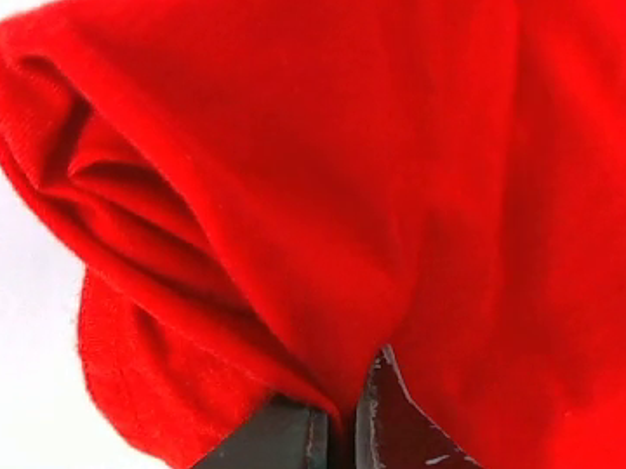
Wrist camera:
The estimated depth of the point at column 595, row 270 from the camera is 18.9 cm.
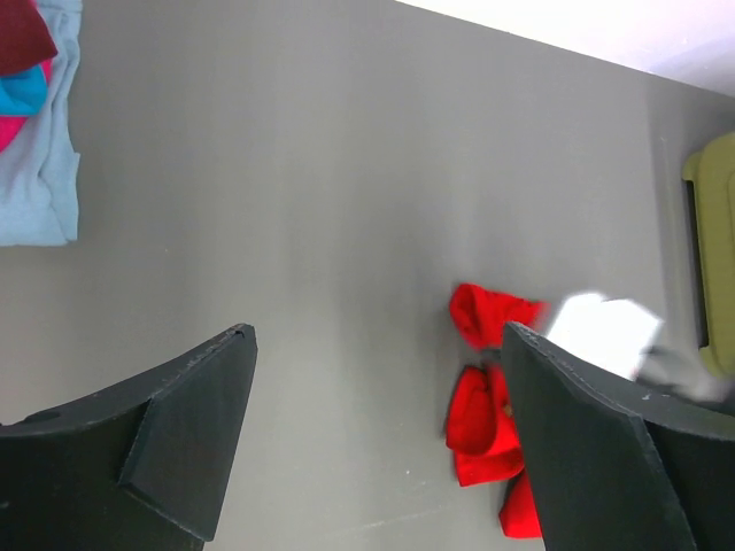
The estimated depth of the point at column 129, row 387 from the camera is 9.1 cm.
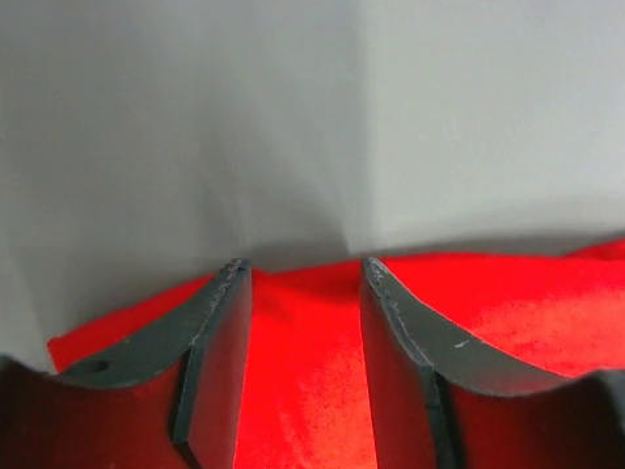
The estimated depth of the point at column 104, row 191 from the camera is 13.7 cm.
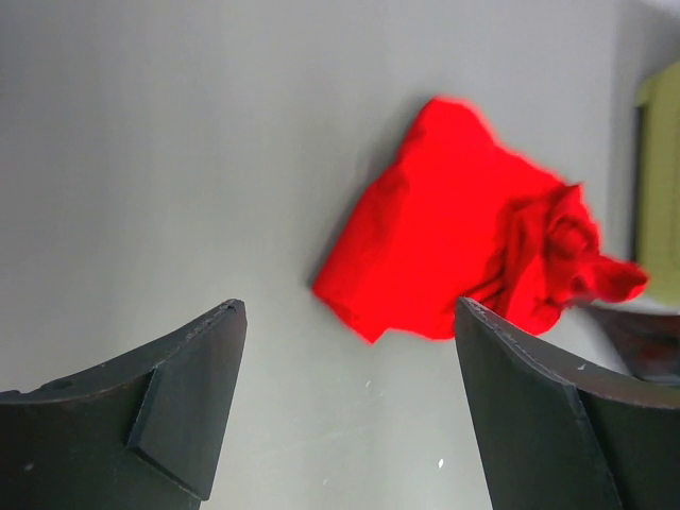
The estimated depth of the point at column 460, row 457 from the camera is 46.0 cm.
